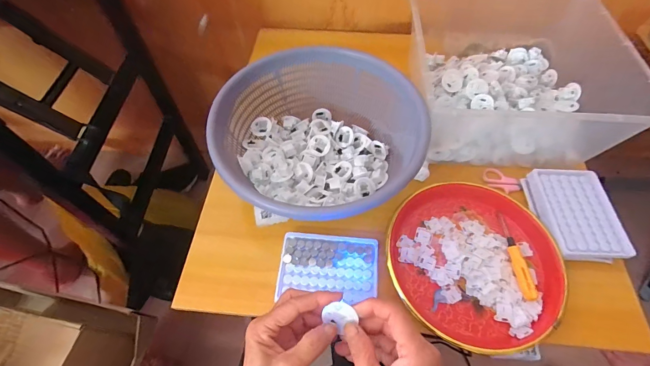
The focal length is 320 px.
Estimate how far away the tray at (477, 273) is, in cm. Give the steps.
Endpoints: (388, 268), (565, 268)
Actual size ≈ 23.7 cm
Size in pixels = 565 - 388 = 177 px
Depth = focal length * actual size / size in pixels = 320 * 23.7 / 177 = 42.8 cm
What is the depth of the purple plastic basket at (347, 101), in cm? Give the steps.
Endpoints: (206, 133), (431, 133)
Actual size ≈ 33.0 cm
Size in pixels = 431 - 206 = 225 px
Depth = focal length * actual size / size in pixels = 320 * 33.0 / 225 = 46.9 cm
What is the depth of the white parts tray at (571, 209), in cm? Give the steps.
Endpoints: (521, 180), (635, 255)
Actual size ≈ 19.3 cm
Size in pixels = sqrt((635 - 521)^2 + (255 - 180)^2) = 136 px
Depth = focal length * actual size / size in pixels = 320 * 19.3 / 136 = 45.4 cm
